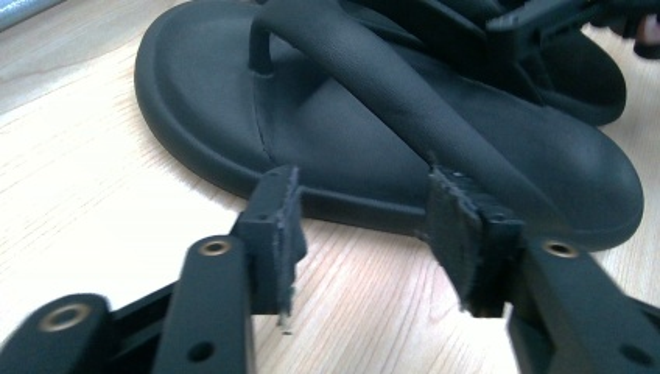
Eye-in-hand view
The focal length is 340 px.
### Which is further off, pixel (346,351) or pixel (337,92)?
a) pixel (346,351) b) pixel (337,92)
b)

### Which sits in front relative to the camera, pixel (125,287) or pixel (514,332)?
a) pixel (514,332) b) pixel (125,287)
a)

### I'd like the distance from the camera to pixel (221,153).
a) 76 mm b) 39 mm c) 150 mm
c)

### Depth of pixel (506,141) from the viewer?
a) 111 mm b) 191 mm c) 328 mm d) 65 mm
b)

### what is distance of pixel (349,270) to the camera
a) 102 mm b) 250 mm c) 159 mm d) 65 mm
c)

